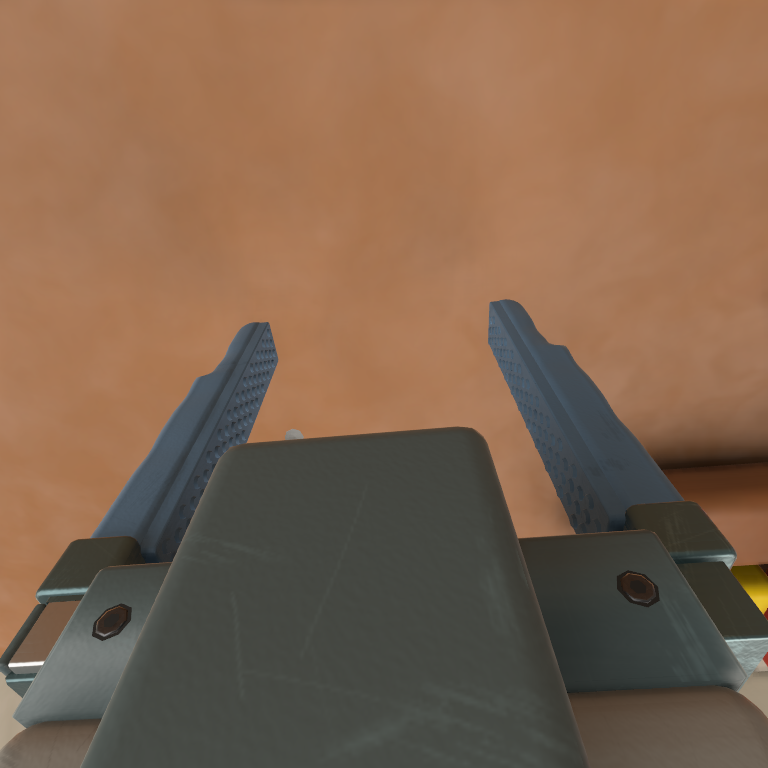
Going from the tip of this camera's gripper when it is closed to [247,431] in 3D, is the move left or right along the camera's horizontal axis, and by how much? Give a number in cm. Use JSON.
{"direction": "left", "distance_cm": 3.9}

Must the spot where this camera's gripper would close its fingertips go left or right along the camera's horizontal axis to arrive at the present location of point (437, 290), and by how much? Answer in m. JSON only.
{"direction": "right", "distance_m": 0.025}

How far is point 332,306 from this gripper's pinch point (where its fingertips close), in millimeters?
43

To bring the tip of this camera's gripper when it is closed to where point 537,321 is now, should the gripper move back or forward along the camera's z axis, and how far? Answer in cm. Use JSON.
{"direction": "forward", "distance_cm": 3.9}

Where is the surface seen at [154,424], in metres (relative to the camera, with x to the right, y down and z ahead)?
(-0.123, 0.022, 0.236)

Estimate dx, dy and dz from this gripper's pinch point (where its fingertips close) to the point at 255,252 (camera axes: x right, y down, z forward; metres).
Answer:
(-0.053, -0.036, 0.020)

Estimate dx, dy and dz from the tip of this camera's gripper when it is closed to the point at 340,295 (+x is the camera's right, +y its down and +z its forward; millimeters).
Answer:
(-18, -20, 31)

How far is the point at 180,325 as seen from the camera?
205 millimetres

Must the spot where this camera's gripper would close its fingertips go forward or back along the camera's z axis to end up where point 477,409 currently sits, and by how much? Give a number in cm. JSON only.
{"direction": "forward", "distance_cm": 6.6}

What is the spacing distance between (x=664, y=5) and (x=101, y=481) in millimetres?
334

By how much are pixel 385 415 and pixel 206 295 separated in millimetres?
105

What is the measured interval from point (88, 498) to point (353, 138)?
25.2 cm

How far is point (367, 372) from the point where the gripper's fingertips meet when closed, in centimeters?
5.5

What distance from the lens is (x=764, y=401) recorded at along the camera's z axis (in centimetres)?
23.2

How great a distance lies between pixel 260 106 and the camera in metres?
0.159

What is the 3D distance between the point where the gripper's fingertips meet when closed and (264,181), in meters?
0.075

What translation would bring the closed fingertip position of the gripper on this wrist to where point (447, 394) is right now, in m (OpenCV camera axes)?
(0.034, 0.025, 0.060)

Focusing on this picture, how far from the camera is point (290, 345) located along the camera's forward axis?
0.212 m

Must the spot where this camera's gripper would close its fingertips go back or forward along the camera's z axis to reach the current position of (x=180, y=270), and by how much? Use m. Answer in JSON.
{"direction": "forward", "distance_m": 0.024}

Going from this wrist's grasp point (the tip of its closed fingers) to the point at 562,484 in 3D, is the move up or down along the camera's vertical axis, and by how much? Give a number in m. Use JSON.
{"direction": "down", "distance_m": 0.042}
